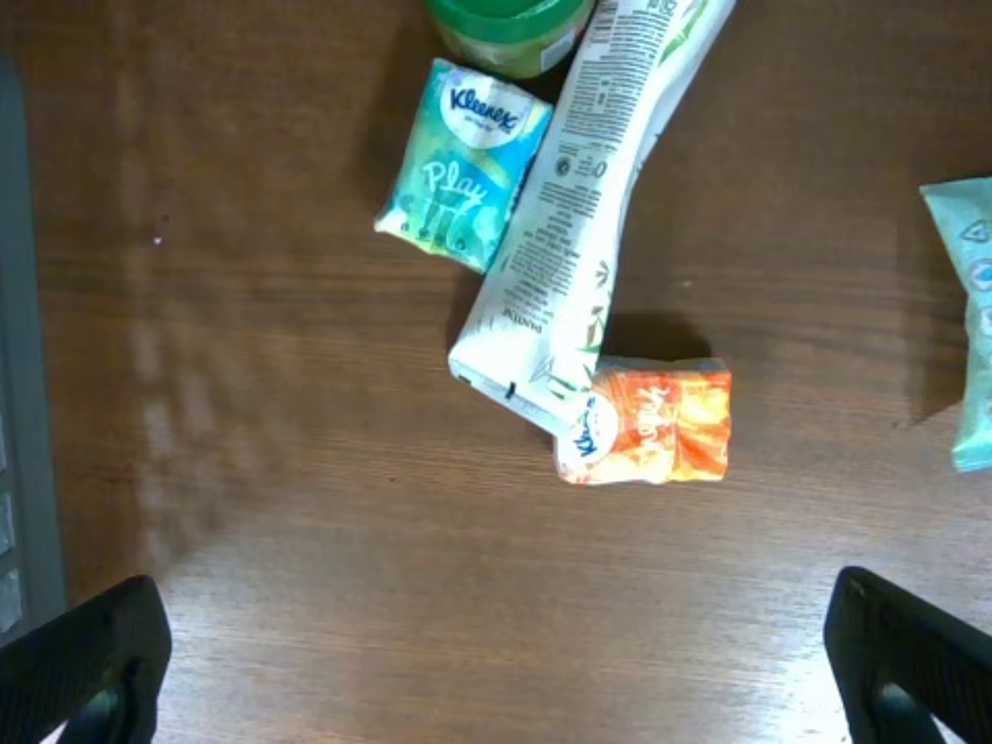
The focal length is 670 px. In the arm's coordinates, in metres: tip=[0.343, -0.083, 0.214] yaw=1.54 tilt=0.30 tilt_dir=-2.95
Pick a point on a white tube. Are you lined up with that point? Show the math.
White tube: at (525, 352)
Going straight down, the gripper lands at: (531, 382)
Offset right in the image ~ -0.002 m
Offset up in the image ~ 0.013 m
Image right, in the arm's axes = (cos(yaw), sin(yaw)) = (cos(1.54), sin(1.54)) = (0.031, 1.000)
Image up, in the arm's axes = (-sin(yaw), cos(yaw)) = (-1.000, 0.031)
Move = offset right * image right + offset up * image up = -0.002 * (0.031, 1.000) + 0.013 * (-1.000, 0.031) = (-0.013, -0.002) m
Target = tip + move = (0.343, -0.083) + (-0.013, -0.002) = (0.330, -0.085) m
Distance to move = sqrt((-0.013)**2 + (-0.002)**2) = 0.013 m
Lined up (within 0.02 m)? 0.013 < 0.02, so yes
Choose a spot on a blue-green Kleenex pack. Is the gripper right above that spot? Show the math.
Blue-green Kleenex pack: at (480, 127)
Going straight down, the gripper lands at: (531, 382)
Offset right in the image ~ -0.021 m
Offset up in the image ~ 0.102 m
Image right, in the arm's axes = (cos(yaw), sin(yaw)) = (cos(1.54), sin(1.54)) = (0.031, 1.000)
Image up, in the arm's axes = (-sin(yaw), cos(yaw)) = (-1.000, 0.031)
Move = offset right * image right + offset up * image up = -0.021 * (0.031, 1.000) + 0.102 * (-1.000, 0.031) = (-0.103, -0.018) m
Target = tip + move = (0.343, -0.083) + (-0.103, -0.018) = (0.240, -0.101) m
Distance to move = sqrt((-0.103)**2 + (-0.018)**2) = 0.105 m
Lined up (within 0.02 m)? 0.105 >= 0.02, so no
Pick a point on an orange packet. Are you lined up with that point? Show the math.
Orange packet: at (649, 435)
Going straight down, the gripper lands at: (531, 382)
Offset right in the image ~ 0.052 m
Offset up in the image ~ -0.024 m
Image right, in the arm's axes = (cos(yaw), sin(yaw)) = (cos(1.54), sin(1.54)) = (0.031, 1.000)
Image up, in the arm's axes = (-sin(yaw), cos(yaw)) = (-1.000, 0.031)
Move = offset right * image right + offset up * image up = 0.052 * (0.031, 1.000) + (-0.024) * (-1.000, 0.031) = (0.026, 0.051) m
Target = tip + move = (0.343, -0.083) + (0.026, 0.051) = (0.369, -0.032) m
Distance to move = sqrt(0.026**2 + 0.051**2) = 0.057 m
Lined up (within 0.02 m)? 0.057 >= 0.02, so no
